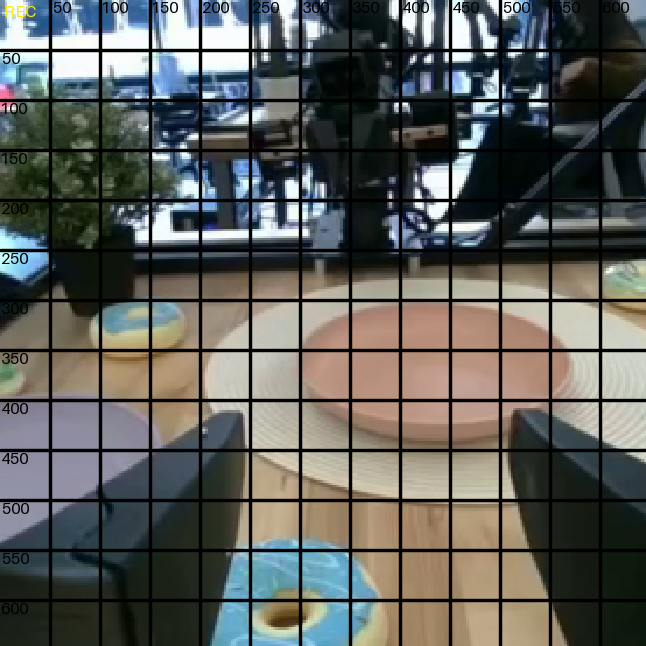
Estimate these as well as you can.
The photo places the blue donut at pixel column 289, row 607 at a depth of 10.4 inches.
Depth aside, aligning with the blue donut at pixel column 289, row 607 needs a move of 1.0 inches left and 5.6 inches down.
